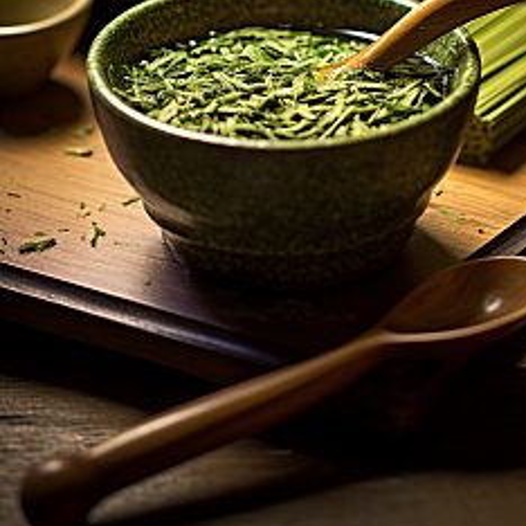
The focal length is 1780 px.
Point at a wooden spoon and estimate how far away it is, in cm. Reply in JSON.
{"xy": [297, 387], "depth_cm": 48.7}
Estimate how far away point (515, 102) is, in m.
0.610
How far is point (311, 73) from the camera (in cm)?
56.1
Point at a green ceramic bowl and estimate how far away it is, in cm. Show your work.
Location: (277, 176)
Edge pixels: (93, 86), (430, 189)
Size in the image = √((430 - 93)² + (189 - 86)²) = 352 px
Physical size ≈ 10.1 cm
Distance = focal length × physical size / size in the image = 1780 × 10.1 / 352 = 51.1 cm
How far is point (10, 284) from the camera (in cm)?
54.1
